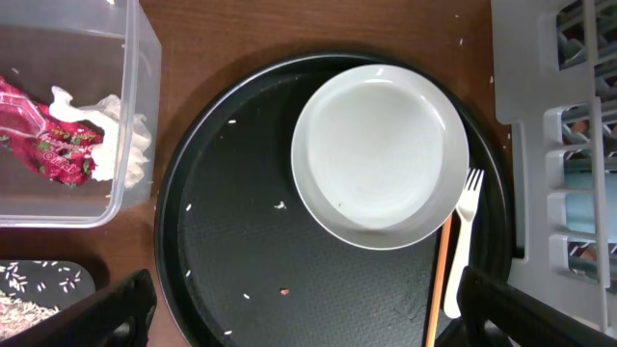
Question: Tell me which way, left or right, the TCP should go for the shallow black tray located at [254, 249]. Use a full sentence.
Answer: To grasp the shallow black tray located at [254, 249], the jaws have to slide left.

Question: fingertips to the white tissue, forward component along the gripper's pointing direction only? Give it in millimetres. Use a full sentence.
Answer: Looking down the gripper's axis, the fingertips are behind the white tissue by 197 mm.

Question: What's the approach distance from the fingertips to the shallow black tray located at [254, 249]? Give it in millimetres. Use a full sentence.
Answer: Projected onto the approach axis, the distance from the fingertips to the shallow black tray located at [254, 249] comes to 177 mm.

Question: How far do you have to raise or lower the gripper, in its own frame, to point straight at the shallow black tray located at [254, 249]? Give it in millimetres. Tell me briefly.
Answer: Go 133 mm down.

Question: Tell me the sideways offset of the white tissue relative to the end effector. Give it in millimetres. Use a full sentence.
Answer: Measured sideways from the fingers, the position of the white tissue is 182 mm to the left.

